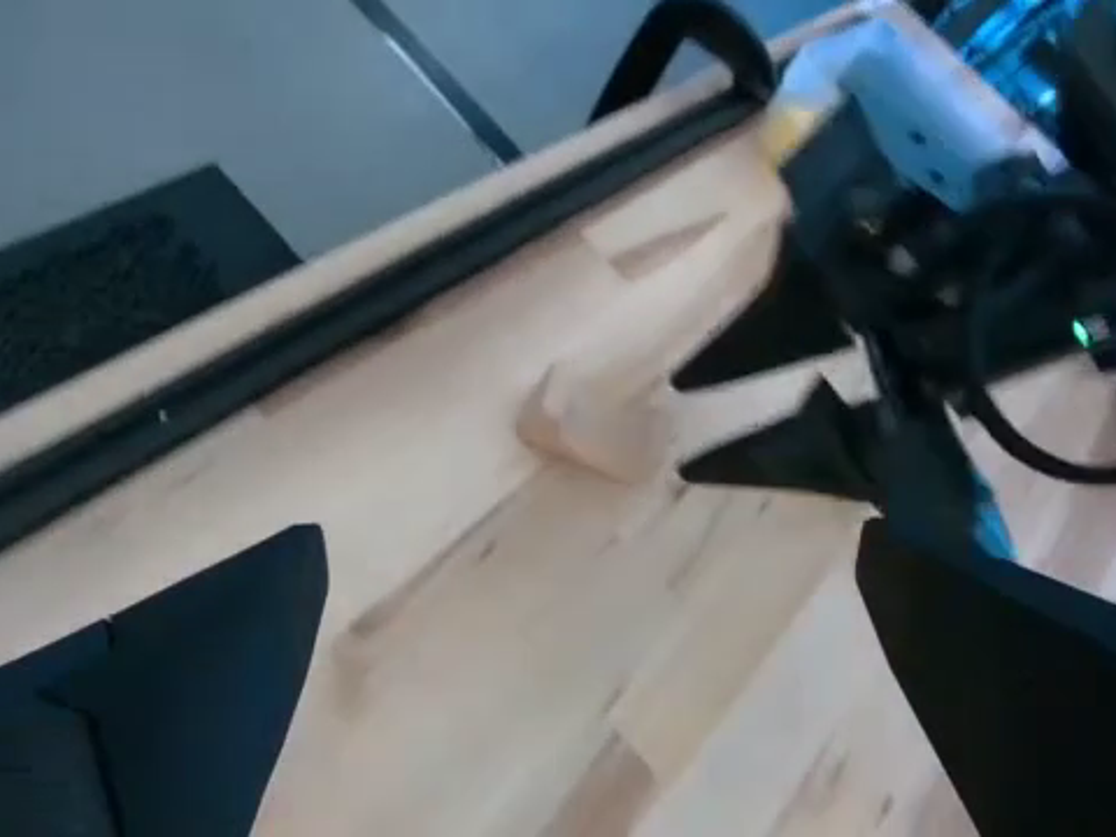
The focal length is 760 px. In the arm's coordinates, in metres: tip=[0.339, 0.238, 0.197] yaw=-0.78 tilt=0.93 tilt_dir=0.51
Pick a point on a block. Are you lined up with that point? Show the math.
Block: pixel (601, 424)
Where the gripper would land if lowered vertically: (363, 739)
Gap right in the picture ≈ 0.099 m
Gap up in the picture ≈ 0.147 m
Picture right, in the arm's axes = (cos(yaw), sin(yaw)) = (cos(-0.78), sin(-0.78)) = (0.711, -0.703)
Picture up, in the arm's axes = (-sin(yaw), cos(yaw)) = (0.703, 0.711)
Move = gap right × picture right + gap up × picture up = 0.099 × (0.711, -0.703) + 0.147 × (0.703, 0.711) = (0.174, 0.035) m
Target = tip + move = (0.339, 0.238) + (0.174, 0.035) = (0.513, 0.273) m
Length of the move = √(0.174² + 0.035²) = 0.177 m
Lined up (within 0.02 m)? 0.177 ≥ 0.02, so no
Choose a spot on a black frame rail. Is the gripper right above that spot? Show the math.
Black frame rail: pixel (354, 303)
Where the gripper would land if lowered vertically: (363, 739)
Gap right in the picture ≈ -0.027 m
Gap up in the picture ≈ 0.176 m
Picture right, in the arm's axes = (cos(yaw), sin(yaw)) = (cos(-0.78), sin(-0.78)) = (0.711, -0.703)
Picture up, in the arm's axes = (-sin(yaw), cos(yaw)) = (0.703, 0.711)
Move = gap right × picture right + gap up × picture up = -0.027 × (0.711, -0.703) + 0.176 × (0.703, 0.711) = (0.105, 0.144) m
Target = tip + move = (0.339, 0.238) + (0.105, 0.144) = (0.444, 0.382) m
Length of the move = √(0.105² + 0.144²) = 0.178 m
Lined up (within 0.02 m)? 0.178 ≥ 0.02, so no
